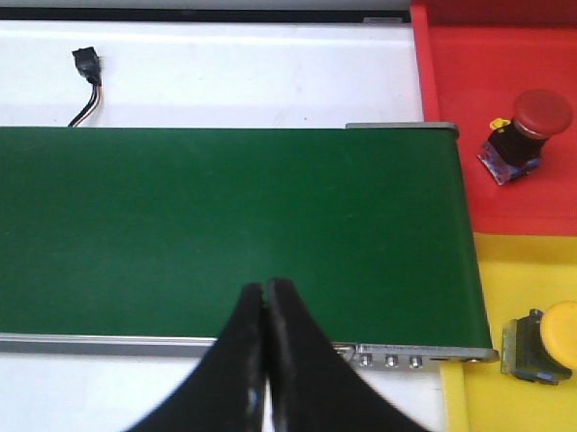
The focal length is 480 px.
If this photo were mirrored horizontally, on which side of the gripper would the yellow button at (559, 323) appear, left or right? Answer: Left
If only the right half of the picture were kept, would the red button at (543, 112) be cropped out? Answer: No
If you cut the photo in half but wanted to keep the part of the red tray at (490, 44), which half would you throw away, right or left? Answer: Left
